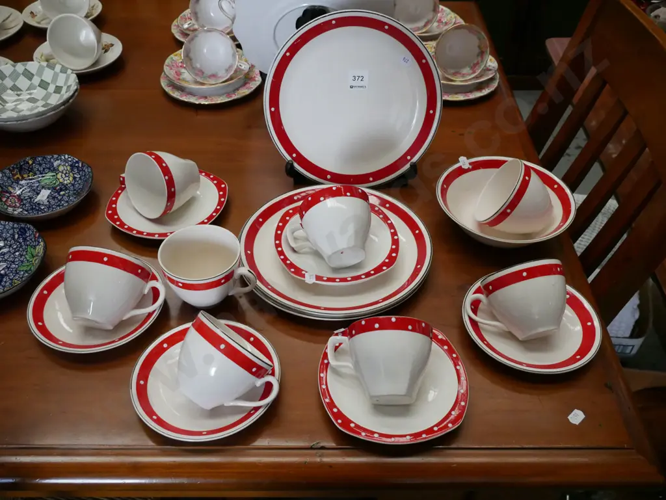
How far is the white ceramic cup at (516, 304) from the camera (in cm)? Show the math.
Edges: (466, 301), (566, 301)
Physical size ≈ 10.7 cm
Size in pixels = 566 - 466 = 100 px
Focal length ≈ 650 px
Distance = focal length · physical size / size in pixels = 650 · 10.7 / 100 = 69.5 cm
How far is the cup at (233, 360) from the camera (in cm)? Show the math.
Edges: (178, 380), (278, 380)
Physical size ≈ 9.9 cm
Size in pixels = 278 - 178 = 100 px
Distance = focal length · physical size / size in pixels = 650 · 9.9 / 100 = 64.3 cm
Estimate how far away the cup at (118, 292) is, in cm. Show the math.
Edges: (64, 288), (165, 288)
Physical size ≈ 11.3 cm
Size in pixels = 165 - 64 = 101 px
Distance = focal length · physical size / size in pixels = 650 · 11.3 / 101 = 72.7 cm
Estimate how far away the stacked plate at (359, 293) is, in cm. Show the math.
Edges: (240, 253), (432, 253)
Physical size ≈ 23.6 cm
Size in pixels = 432 - 240 = 192 px
Distance = focal length · physical size / size in pixels = 650 · 23.6 / 192 = 79.9 cm
